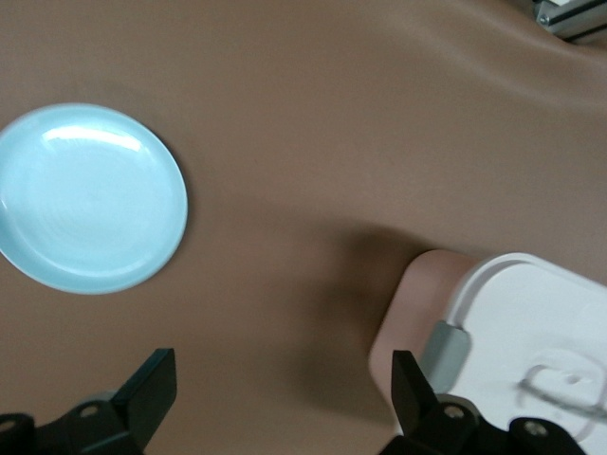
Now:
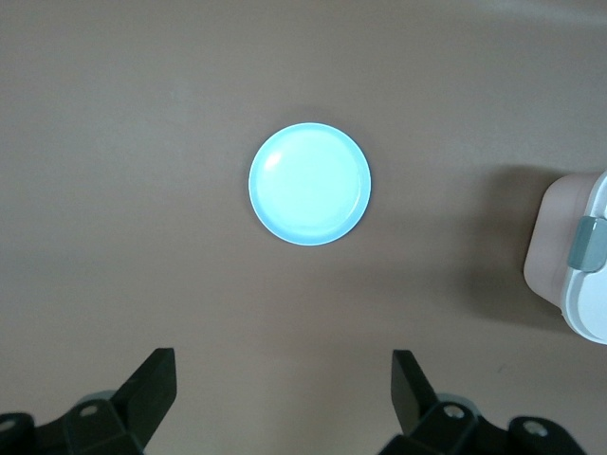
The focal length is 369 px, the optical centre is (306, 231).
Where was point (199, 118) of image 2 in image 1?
out of view
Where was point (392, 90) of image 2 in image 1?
[241, 92]
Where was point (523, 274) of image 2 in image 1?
[368, 358]
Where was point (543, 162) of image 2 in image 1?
[413, 227]
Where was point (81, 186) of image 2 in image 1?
out of view
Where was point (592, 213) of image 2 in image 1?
[450, 319]
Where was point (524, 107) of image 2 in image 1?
[402, 156]
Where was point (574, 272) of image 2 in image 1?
hidden
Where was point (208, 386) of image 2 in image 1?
out of view
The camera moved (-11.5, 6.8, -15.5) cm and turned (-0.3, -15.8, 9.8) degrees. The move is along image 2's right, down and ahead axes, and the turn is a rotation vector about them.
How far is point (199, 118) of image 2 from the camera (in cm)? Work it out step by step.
Match in image 1: out of view, so can't triangulate
Depth by eye ≈ 56.7 cm
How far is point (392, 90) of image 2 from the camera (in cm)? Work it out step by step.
Match in image 1: (241, 92)
Lens distortion: small
Corrected for the turn = (241, 92) rotated by (0.3, 15.8, -9.8) degrees = (321, 97)
Disparity in x = 321 - 392 = -71 px
Pixels from centre = 321 - 306 = 15 px
Depth = (focal length × move right - pixels from centre × move ahead) / disparity = (369 × (-11.5) - 15 × (-15.5)) / (-71) = (-4243.5 - (-232.5)) / (-71) = -4011 / (-71) = 56.5 cm
